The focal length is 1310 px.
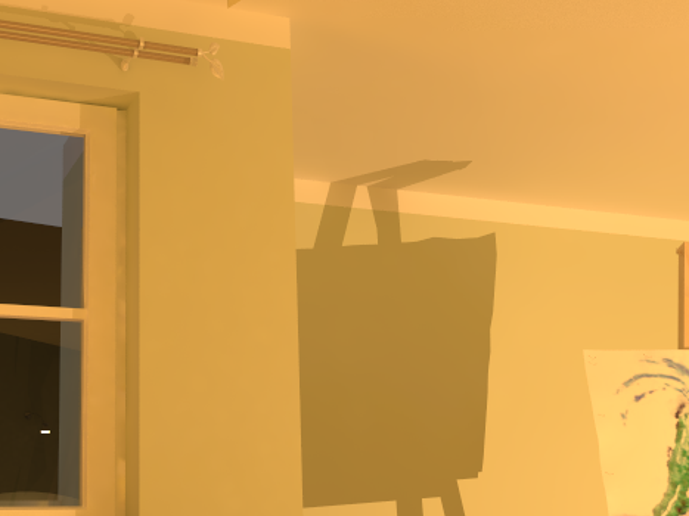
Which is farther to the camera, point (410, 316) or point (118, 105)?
point (410, 316)

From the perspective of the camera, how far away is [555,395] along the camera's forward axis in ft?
18.6

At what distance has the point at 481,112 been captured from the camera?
4777 mm

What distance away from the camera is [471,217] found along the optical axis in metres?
5.74

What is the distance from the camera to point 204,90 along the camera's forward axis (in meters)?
3.80

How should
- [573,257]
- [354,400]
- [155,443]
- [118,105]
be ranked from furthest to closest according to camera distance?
[573,257], [354,400], [118,105], [155,443]

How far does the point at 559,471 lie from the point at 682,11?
2.31 meters

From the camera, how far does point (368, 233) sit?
18.1 feet

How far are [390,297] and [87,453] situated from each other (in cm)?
217

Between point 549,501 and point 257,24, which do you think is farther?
point 549,501

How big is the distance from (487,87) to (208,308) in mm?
1462

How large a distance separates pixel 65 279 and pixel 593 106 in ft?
6.89

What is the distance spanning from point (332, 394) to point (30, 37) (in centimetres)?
223

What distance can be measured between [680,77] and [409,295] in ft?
5.07

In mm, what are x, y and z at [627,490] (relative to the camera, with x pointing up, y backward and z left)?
(-711, -3961, -867)

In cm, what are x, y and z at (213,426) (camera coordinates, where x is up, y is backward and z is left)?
(-46, -355, 36)

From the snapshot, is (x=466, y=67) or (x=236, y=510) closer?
(x=236, y=510)

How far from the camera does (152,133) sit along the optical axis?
12.1ft

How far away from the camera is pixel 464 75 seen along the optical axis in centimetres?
444

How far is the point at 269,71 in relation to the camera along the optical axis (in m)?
3.90

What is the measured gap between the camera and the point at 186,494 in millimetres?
3471

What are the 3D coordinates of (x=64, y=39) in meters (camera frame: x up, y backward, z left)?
(0.60, -3.66, 0.77)

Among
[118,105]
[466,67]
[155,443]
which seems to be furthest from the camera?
[466,67]
